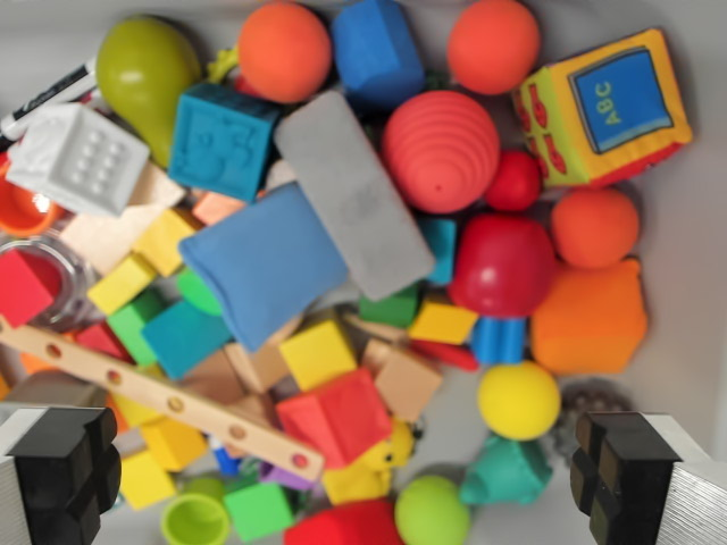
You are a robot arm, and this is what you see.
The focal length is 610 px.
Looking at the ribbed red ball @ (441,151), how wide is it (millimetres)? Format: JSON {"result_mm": 68}
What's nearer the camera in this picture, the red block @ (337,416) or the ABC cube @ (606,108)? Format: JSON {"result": "ABC cube"}
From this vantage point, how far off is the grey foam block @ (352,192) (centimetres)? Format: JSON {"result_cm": 36.3}
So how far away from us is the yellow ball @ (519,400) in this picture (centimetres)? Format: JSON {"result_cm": 42.2}
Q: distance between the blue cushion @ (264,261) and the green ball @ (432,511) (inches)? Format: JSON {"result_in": 9.1}
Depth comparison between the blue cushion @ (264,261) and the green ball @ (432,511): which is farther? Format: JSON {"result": "green ball"}
